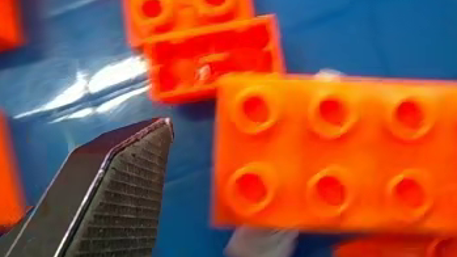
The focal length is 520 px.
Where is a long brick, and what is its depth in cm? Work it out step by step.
Position in the image: (363, 155)
Edges: (364, 233), (370, 79)
Apparent span = sqrt((370 - 364)**2 + (233 - 79)**2) = 154 px
Actual span ~ 3.0 cm
Depth = focal length * actual span / apparent span = 520 * 3.0 / 154 = 10.1 cm
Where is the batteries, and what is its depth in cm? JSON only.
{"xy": [261, 245], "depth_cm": 11.3}
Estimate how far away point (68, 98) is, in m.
0.135
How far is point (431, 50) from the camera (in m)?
0.134
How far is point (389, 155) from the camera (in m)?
0.103
